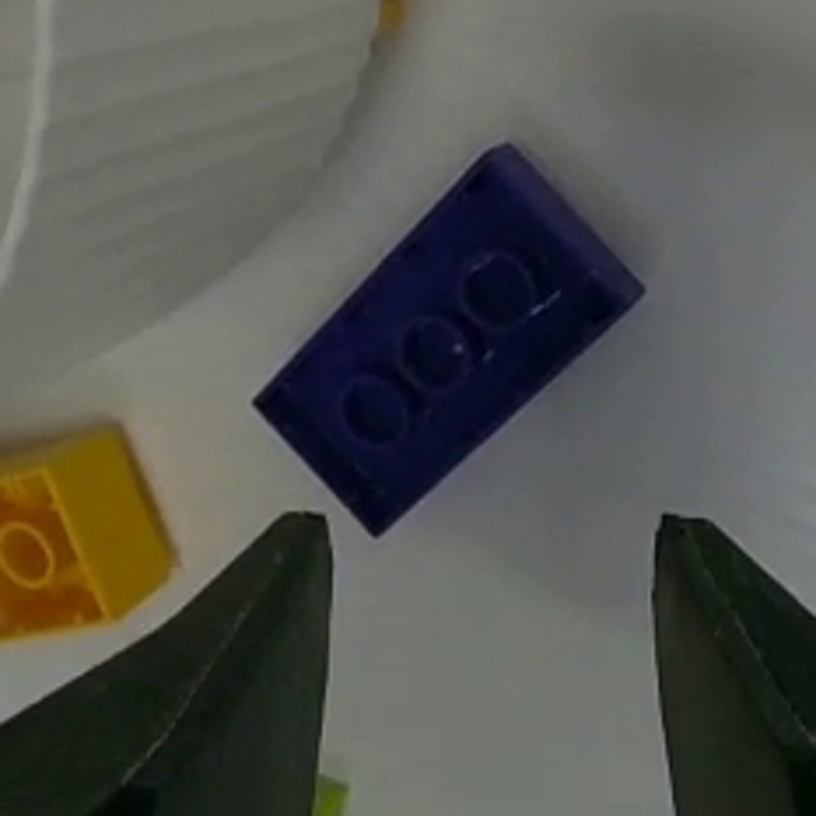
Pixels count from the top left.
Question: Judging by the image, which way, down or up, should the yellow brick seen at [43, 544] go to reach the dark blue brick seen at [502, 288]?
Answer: Up

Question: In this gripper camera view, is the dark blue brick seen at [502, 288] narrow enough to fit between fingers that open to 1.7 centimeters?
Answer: No

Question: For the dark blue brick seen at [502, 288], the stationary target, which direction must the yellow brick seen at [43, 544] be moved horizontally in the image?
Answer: Right

